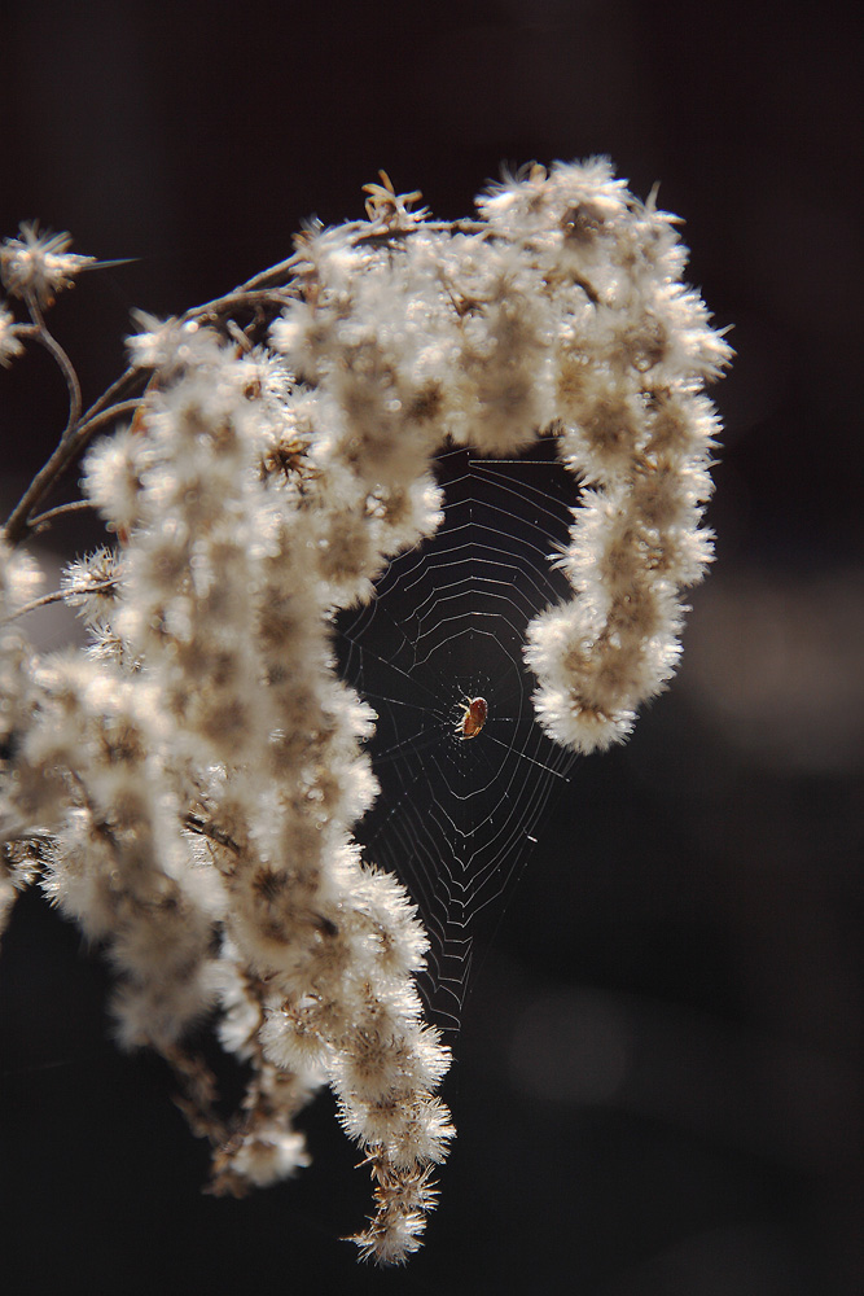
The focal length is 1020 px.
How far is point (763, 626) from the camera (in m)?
0.163
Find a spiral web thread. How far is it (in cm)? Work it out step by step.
Location: (430, 684)
Endpoints: (435, 1016), (482, 462)
Apparent size = √((482 − 435)² + (1016 − 462)²) = 556 px
Real size ≈ 8.0 cm
Distance = focal length × real size ÷ apparent size = 1020 × 8.0 ÷ 556 = 14.7 cm
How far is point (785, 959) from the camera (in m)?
0.165
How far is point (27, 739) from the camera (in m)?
0.079
